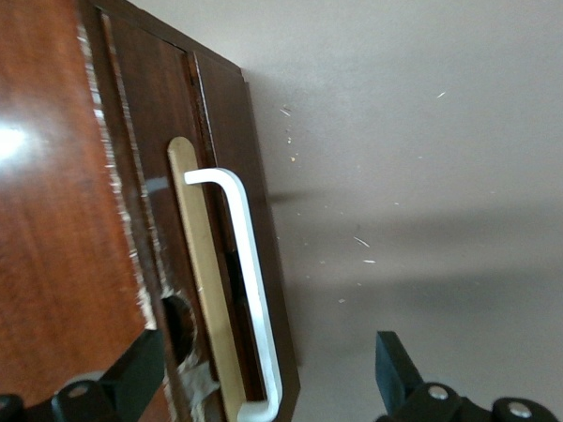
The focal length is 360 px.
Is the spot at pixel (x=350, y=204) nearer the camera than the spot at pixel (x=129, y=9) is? no
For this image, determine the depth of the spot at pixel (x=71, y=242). ~17.2 centimeters
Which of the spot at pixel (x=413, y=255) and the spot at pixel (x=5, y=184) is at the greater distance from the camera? the spot at pixel (x=413, y=255)
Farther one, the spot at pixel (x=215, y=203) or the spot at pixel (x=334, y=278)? the spot at pixel (x=334, y=278)
